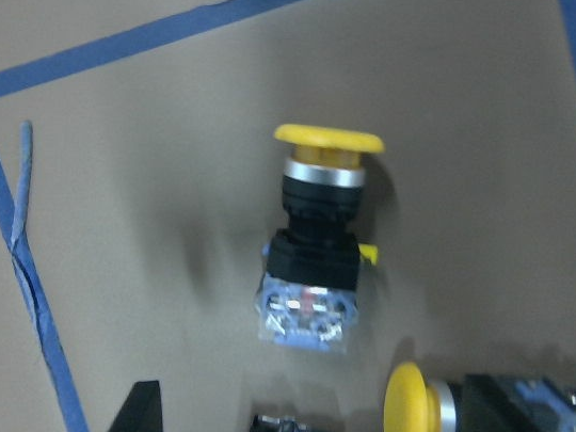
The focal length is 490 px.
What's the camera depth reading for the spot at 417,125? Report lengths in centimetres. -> around 19.6 centimeters
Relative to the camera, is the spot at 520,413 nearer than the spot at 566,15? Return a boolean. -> true
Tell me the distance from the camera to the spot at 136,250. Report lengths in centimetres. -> around 20.8 centimeters
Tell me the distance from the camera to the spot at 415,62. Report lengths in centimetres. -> around 19.3 centimeters
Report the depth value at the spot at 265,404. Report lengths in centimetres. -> around 21.4 centimeters
